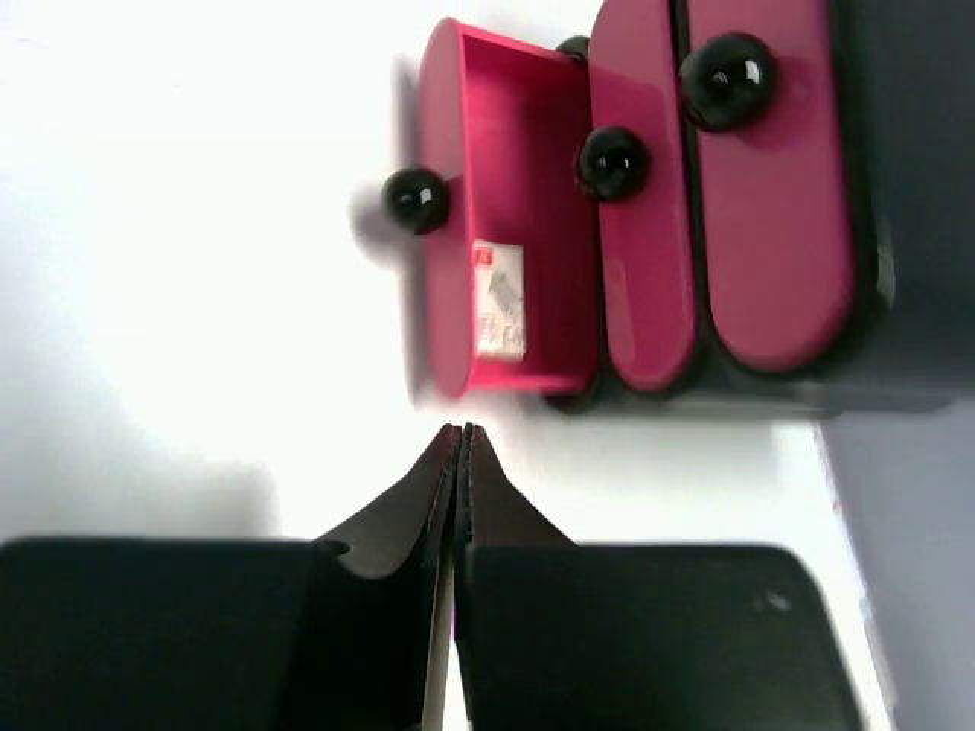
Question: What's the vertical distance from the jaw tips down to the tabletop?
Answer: I'd estimate 13.4 cm.

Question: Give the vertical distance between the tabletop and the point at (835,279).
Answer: Its height is 17.2 cm.

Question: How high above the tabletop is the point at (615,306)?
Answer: Its height is 8.1 cm.

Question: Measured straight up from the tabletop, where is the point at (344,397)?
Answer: It's 0.0 cm up.

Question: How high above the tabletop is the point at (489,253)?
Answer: It's 3.1 cm up.

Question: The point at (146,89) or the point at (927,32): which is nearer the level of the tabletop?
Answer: The point at (146,89) is lower.

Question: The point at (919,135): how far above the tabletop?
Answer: Its height is 18.4 cm.

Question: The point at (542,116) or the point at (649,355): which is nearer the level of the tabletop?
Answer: The point at (542,116) is lower.

